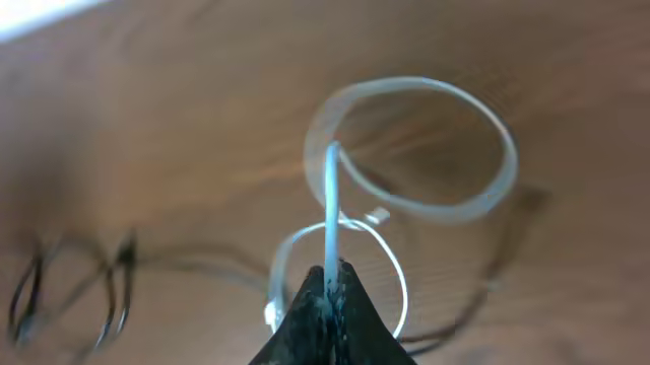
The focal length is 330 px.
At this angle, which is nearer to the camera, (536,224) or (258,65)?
(536,224)

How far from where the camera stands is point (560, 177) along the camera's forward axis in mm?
283

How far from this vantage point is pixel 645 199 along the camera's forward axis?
265 millimetres

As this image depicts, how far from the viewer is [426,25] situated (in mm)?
350

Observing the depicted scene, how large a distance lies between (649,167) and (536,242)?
0.110 metres

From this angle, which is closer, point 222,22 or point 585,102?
point 585,102

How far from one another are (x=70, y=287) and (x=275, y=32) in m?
0.376

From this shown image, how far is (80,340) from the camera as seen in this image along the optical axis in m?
0.349

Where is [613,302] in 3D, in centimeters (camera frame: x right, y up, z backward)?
(22.6, -9.4, -25.3)

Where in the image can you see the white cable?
(416, 142)

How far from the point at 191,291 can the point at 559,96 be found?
40.1cm

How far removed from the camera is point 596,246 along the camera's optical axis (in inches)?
10.41

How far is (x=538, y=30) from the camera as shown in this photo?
32.1 centimetres

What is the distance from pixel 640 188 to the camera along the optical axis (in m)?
0.268

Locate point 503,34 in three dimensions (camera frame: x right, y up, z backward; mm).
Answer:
(182, 147, -328)

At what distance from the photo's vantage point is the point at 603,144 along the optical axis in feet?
0.926

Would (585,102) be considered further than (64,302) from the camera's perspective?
No

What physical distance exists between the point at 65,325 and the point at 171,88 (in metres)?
0.293
